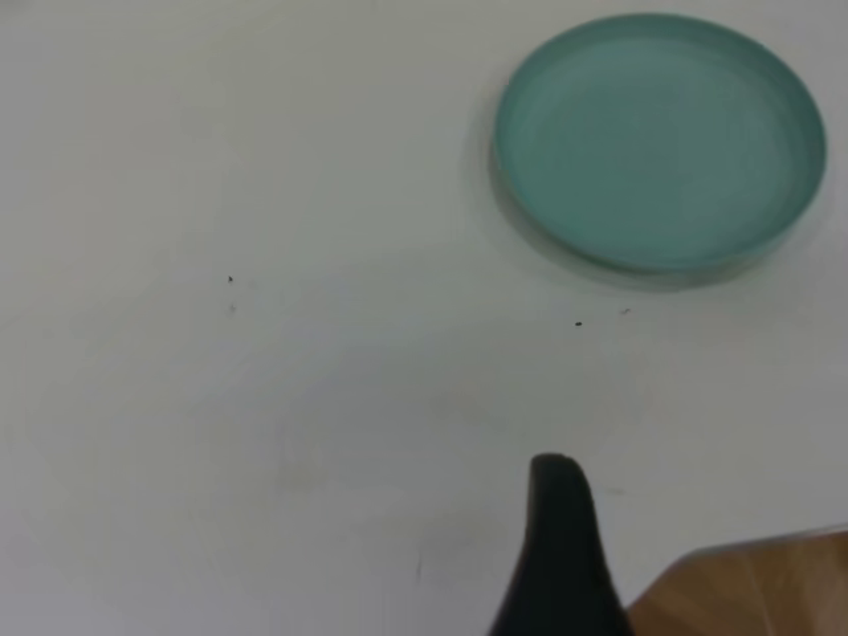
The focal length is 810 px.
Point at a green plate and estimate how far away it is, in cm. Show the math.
Pixel: (660, 139)
Endpoints: (494, 119), (819, 184)
Size in the image = √((819 - 494)² + (184 - 119)²) = 331 px
Real size ≈ 20.1 cm
Distance = focal length · real size / size in the image = 810 · 20.1 / 331 = 49.2 cm
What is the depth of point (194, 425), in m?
0.457
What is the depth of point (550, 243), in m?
0.495
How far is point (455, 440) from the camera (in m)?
0.445
